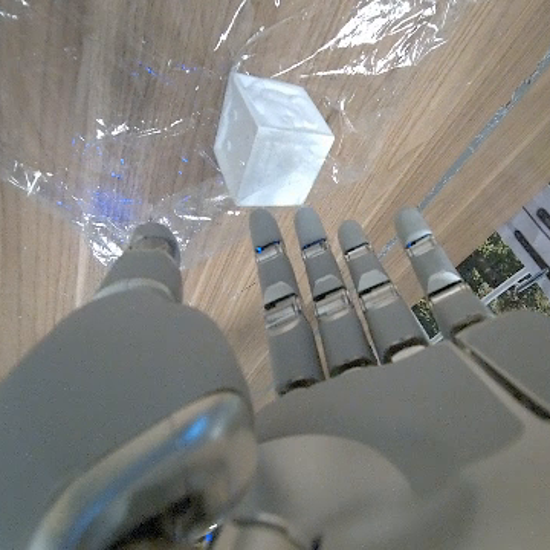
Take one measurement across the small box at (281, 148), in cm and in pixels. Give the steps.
Real size ≈ 7.4 cm
Opposite edges: (217, 134), (326, 158)
Apparent size = √((326 − 217)² + (158 − 134)²) = 112 px
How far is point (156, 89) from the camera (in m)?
0.196
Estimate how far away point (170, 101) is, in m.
0.205
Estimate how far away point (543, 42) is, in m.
0.298
